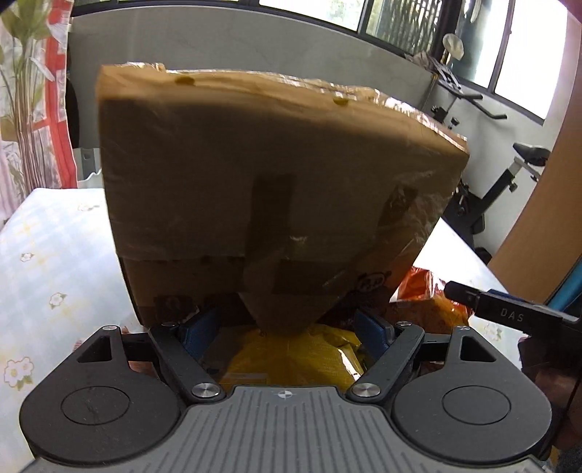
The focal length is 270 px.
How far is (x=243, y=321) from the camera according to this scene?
26.3 centimetres

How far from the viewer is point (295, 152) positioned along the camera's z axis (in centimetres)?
15.8

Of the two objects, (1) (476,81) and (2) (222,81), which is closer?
(2) (222,81)

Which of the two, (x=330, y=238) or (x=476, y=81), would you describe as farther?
(x=476, y=81)

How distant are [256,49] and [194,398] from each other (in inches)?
58.53

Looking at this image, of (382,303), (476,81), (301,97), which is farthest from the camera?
(476,81)

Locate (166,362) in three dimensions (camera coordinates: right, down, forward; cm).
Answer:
(-3.5, 3.5, 7.0)

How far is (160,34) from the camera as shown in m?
0.892

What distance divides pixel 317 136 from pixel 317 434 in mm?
149

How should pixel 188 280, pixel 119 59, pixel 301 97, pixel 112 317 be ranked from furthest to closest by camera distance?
pixel 119 59
pixel 112 317
pixel 188 280
pixel 301 97

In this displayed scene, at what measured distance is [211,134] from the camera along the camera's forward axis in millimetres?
138

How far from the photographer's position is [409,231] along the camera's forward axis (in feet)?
0.790

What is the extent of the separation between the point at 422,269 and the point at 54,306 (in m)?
0.442

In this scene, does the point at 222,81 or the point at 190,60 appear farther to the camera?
the point at 190,60

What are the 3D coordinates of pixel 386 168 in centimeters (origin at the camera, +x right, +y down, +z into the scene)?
(7.3, -5.6, 18.4)

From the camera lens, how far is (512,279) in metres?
0.767

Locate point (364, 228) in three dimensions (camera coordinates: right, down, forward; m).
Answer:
(0.065, -0.015, 0.219)

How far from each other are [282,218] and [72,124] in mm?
1301

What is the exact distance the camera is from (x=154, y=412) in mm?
49

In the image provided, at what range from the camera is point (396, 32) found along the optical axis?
1.377m

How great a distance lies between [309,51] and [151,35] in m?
0.828

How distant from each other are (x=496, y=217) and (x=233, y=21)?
68.33 inches

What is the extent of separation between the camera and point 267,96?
132 mm
